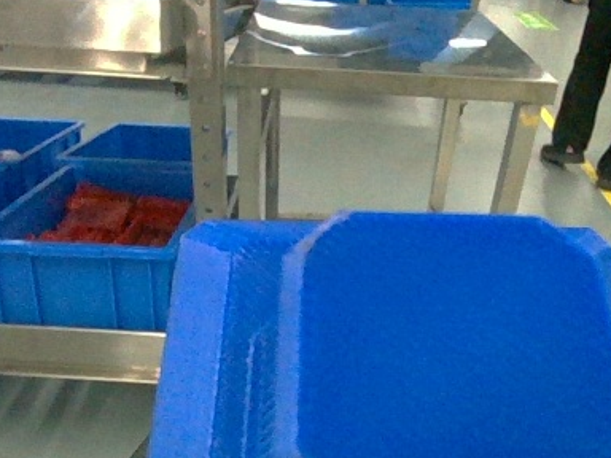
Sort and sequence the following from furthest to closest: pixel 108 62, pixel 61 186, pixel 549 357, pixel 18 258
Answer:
pixel 61 186 > pixel 18 258 > pixel 108 62 > pixel 549 357

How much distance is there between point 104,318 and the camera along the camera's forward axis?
1.12m

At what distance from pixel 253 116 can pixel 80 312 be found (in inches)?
17.85

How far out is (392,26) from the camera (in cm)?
140.1

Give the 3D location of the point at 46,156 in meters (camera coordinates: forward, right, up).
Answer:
(1.664, -0.663, 0.185)

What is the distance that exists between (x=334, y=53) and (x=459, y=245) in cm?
113.6

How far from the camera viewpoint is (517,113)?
109.3 cm

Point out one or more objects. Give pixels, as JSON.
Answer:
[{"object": "raised octagonal knob", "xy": [460, 382]}]

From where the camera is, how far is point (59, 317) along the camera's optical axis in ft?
3.67

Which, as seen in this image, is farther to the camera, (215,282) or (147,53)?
(147,53)

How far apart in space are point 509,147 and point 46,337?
86.7 cm

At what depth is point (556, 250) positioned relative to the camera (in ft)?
0.22

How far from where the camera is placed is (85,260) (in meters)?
1.07

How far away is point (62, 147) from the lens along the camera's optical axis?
1.77m

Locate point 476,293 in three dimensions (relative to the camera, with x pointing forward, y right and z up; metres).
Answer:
(0.065, 0.017, -0.007)

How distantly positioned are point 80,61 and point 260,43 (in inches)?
16.18

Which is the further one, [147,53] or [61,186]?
[61,186]

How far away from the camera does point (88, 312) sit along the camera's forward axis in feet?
3.66
